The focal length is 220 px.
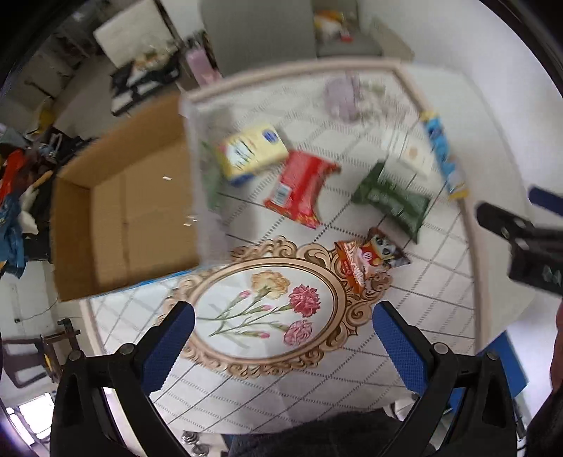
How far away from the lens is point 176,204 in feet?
1.072

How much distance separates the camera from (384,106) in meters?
0.331

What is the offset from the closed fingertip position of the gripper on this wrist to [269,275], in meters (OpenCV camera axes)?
(-0.021, 0.020, 0.186)

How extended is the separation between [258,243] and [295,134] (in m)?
0.191

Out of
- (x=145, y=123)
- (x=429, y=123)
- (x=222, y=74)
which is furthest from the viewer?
(x=222, y=74)

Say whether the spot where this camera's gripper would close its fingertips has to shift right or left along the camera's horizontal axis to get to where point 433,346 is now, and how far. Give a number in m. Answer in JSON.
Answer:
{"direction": "right", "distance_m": 0.065}

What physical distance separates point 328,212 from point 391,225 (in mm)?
105

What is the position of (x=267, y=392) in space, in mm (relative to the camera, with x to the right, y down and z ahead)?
(-26, 262, 300)

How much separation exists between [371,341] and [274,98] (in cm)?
46.0

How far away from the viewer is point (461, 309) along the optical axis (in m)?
0.290

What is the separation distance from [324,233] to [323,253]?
0.030 meters

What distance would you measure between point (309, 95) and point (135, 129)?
1.047ft

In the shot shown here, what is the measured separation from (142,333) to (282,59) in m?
1.022

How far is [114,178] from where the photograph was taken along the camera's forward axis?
1.122 feet

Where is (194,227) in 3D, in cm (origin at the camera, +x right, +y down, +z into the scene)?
(-14.1, -1.8, 32.1)

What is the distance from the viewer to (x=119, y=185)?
0.340m

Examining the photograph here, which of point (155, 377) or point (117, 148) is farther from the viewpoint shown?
point (117, 148)

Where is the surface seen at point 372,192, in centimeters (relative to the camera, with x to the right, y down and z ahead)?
(12.7, -6.6, 28.1)

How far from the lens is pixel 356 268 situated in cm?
27.8

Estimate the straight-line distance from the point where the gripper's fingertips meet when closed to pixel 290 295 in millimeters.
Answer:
189

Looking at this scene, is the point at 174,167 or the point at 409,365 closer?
the point at 409,365

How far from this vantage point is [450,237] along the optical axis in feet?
0.996

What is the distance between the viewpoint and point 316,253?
31.6 cm

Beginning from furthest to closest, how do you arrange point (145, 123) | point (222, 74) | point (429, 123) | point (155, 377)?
point (222, 74) → point (429, 123) → point (145, 123) → point (155, 377)

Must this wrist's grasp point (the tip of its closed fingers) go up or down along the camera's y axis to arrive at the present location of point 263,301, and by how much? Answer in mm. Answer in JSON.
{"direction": "down", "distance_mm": 59}

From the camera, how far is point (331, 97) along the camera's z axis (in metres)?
0.309
